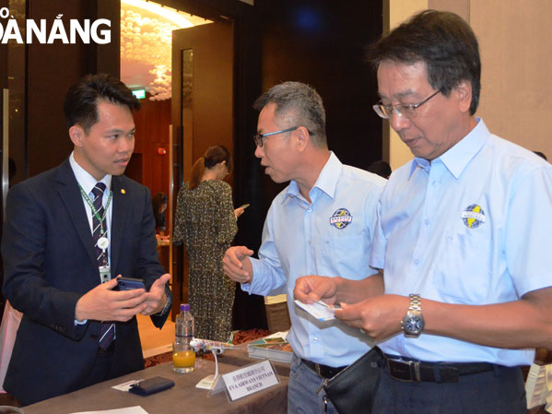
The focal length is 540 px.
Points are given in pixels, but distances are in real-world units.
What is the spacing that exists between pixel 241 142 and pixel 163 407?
4724mm

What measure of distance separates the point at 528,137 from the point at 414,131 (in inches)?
145

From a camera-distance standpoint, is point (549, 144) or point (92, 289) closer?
point (92, 289)

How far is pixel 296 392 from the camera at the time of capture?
1.92 m

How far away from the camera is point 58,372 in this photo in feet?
6.47

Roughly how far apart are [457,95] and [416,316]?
0.55 m

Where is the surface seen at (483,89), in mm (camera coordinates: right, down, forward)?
(1824, -1030, 4757)

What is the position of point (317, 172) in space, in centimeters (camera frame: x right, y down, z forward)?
(16, -13, 208)

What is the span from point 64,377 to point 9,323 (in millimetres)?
1681

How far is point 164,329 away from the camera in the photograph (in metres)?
6.55

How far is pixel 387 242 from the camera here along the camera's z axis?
60.7 inches

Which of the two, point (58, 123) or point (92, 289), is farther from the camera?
point (58, 123)

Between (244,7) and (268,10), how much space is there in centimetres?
28

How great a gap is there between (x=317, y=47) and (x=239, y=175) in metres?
1.68

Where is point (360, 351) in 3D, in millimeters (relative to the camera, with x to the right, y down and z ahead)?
(288, 492, 1844)

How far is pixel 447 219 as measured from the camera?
1.30m

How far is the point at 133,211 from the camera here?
224cm

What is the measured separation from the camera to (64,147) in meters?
4.31

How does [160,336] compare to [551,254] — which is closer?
[551,254]

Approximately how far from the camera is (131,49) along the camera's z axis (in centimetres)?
765

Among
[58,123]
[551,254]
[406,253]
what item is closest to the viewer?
[551,254]

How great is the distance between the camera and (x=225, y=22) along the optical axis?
20.5ft

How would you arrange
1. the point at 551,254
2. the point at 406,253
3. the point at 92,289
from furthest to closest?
the point at 92,289 > the point at 406,253 > the point at 551,254
